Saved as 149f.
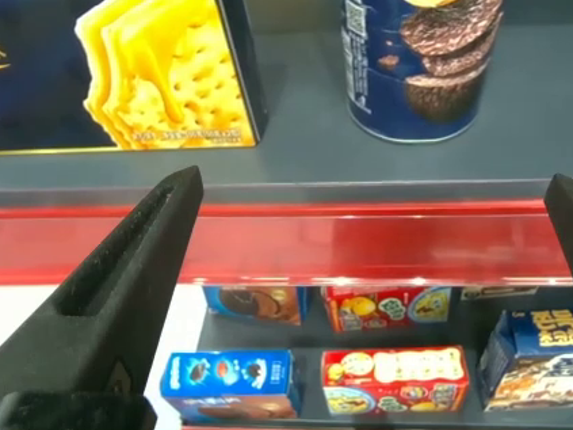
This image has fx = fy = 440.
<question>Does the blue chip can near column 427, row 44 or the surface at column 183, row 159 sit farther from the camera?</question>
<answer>The surface at column 183, row 159 is more distant.</answer>
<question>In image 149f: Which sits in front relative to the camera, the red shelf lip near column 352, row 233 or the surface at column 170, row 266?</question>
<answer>The closer one is the surface at column 170, row 266.</answer>
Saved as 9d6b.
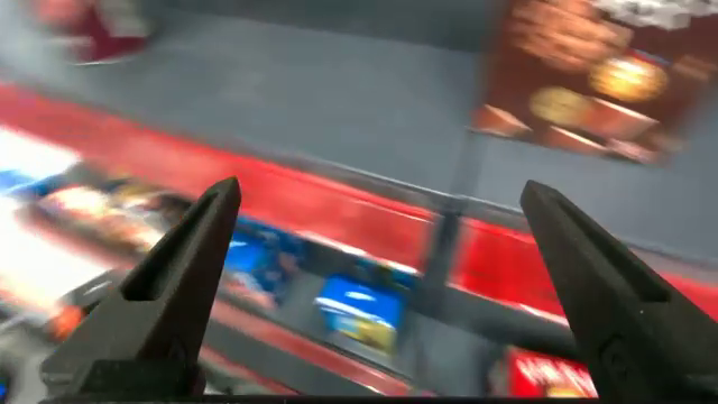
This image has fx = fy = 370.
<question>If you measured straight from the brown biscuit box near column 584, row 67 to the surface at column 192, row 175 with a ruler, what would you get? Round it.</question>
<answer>Looks like 23cm.</answer>
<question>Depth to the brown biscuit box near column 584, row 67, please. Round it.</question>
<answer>Its depth is about 16cm.</answer>
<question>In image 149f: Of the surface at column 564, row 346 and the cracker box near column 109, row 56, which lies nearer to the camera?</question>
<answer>The cracker box near column 109, row 56 sits closer.</answer>
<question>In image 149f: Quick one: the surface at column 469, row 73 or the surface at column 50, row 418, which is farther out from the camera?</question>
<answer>The surface at column 469, row 73 is farther.</answer>
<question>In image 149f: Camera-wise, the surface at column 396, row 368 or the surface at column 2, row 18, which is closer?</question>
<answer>The surface at column 2, row 18 sits closer.</answer>
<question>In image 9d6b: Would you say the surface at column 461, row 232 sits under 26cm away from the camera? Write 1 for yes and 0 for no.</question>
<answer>1</answer>
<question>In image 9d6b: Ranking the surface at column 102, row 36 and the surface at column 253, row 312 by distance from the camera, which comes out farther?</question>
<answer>The surface at column 253, row 312, it's more distant.</answer>
